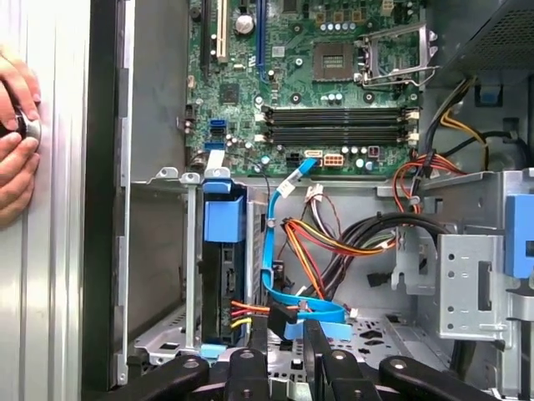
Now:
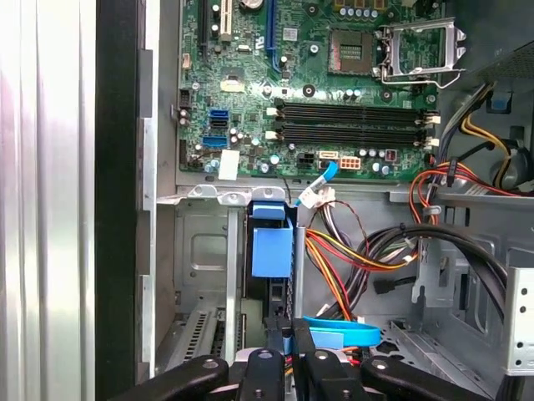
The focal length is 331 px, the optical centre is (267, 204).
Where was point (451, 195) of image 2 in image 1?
[429, 185]
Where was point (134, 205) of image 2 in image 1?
[113, 182]
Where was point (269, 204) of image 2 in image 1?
[218, 181]
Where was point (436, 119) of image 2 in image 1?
[415, 115]
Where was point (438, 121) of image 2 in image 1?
[417, 116]
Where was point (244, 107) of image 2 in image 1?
[240, 116]
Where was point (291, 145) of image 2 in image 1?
[278, 146]
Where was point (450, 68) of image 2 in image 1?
[425, 67]
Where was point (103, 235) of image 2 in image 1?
[91, 204]
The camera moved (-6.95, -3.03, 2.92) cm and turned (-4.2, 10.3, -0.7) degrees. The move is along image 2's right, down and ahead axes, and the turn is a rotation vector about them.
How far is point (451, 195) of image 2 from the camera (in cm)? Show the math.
In image 1: (429, 185)
Lens distortion: small
Corrected for the turn = (429, 185) rotated by (4.2, -10.3, 0.7) degrees = (362, 164)
Shift in x = 362 - 451 = -89 px
Pixels from centre = 362 - 267 = 95 px
Depth = (focal length · move right - pixels from centre · move ahead) / shift = (331 · (-6.95) - 95 · 2.92) / (-89) = (-2300.45 - 277.4) / (-89) = -2577.85 / (-89) = 29.0 cm
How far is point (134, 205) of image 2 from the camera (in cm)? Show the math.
In image 1: (113, 182)
Lens distortion: small
Corrected for the turn = (113, 182) rotated by (4.2, -10.3, 0.7) degrees = (32, 151)
Shift in x = 32 - 134 = -102 px
Pixels from centre = 32 - 267 = -235 px
Depth = (focal length · move right - pixels from centre · move ahead) / shift = (331 · (-6.95) - (-235) · 2.92) / (-102) = (-2300.45 - (-686.2)) / (-102) = -1614.25 / (-102) = 15.8 cm
